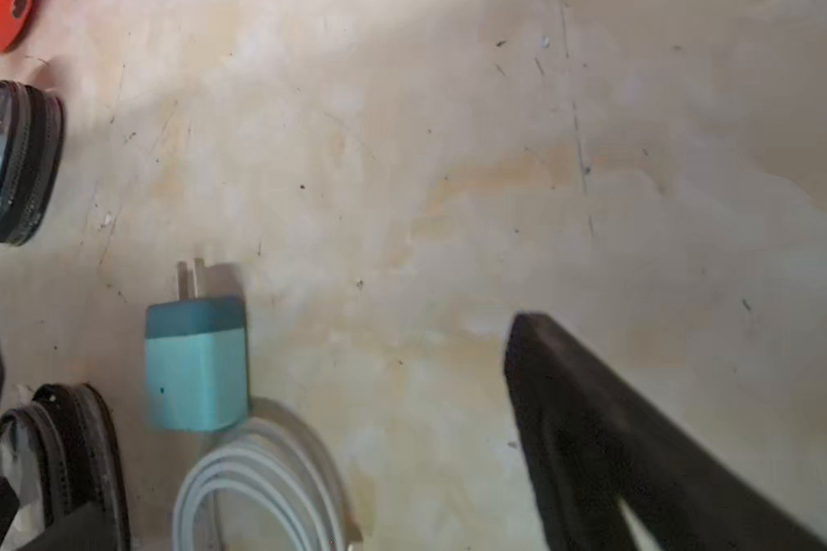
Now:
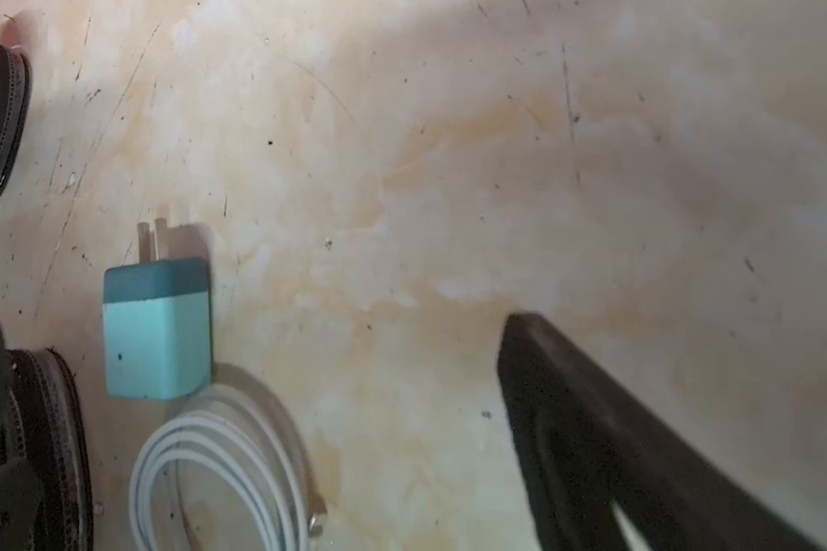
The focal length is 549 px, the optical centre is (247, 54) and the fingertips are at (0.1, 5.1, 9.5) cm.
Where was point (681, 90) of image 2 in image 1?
[681, 146]
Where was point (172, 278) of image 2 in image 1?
[211, 315]
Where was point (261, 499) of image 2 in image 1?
[301, 526]
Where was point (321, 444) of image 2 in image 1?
[357, 475]
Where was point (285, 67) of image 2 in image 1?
[316, 116]
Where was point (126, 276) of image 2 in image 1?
[166, 313]
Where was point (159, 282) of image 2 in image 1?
[198, 319]
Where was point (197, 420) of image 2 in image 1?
[238, 451]
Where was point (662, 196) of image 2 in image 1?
[667, 242]
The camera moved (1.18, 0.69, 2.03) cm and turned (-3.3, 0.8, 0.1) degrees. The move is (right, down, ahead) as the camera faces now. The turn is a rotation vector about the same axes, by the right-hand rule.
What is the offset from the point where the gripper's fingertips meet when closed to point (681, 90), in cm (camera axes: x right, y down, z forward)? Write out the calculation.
Same point in image 1: (681, 146)
Lens distortion: small, but non-square pixels can throw off triangulation
Depth by eye ≈ 14.1 cm
Right of the camera = (x − centre x) × depth / focal length = (681 − 247) × 14.1 / 549 = 11.1 cm
Down from the camera = (y − centre y) × depth / focal length = (90 − 54) × 14.1 / 549 = 0.9 cm
Offset = (right, down, depth) − fingertips = (11.1, 0.9, 14.1) − (0.1, 5.1, 9.5) = (11.0, -4.2, 4.6) cm
Between the fingers? no
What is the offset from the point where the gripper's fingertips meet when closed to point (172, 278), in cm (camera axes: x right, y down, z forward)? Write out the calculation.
Same point in image 1: (211, 315)
Lens distortion: small
Without the rotation = (211, 315) rotated by (3.3, -0.8, -0.1) degrees = (205, 278)
Parallax in x = 205 − 172 = 33 px
Pixels from centre = 205 − 247 = -42 px
Depth = (focal length × move right − pixels from centre × move ahead) / parallax = (549 × 1.18 − (-42) × 2.03) / 33 = (647.82 − (-85.26)) / 33 = 733.08 / 33 = 22.2 cm
Right of the camera ≈ -3.0 cm
Down from the camera ≈ 8.5 cm
Offset = (right, down, depth) − fingertips = (-3.0, 8.5, 22.2) − (0.1, 5.1, 9.5) = (-3.1, 3.4, 12.7) cm
Between the fingers? no
